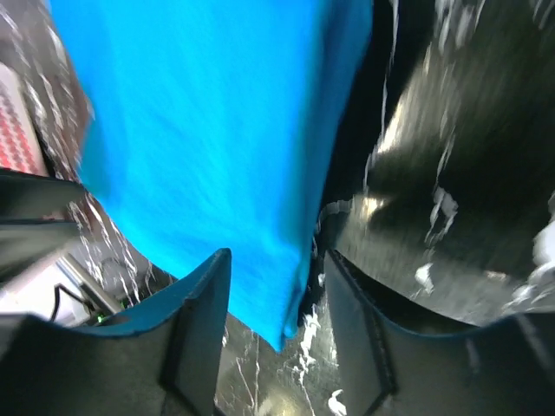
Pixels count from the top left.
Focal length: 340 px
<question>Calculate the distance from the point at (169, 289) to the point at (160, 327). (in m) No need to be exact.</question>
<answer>approximately 0.03 m</answer>
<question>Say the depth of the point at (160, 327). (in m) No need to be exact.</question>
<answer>approximately 0.07 m</answer>
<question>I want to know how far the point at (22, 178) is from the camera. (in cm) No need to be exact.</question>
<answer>approximately 24 cm</answer>
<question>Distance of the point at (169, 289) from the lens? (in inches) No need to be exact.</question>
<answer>approximately 4 in</answer>
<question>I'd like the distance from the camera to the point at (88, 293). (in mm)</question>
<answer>approximately 597 mm</answer>
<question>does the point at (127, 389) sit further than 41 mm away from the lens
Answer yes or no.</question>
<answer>yes</answer>
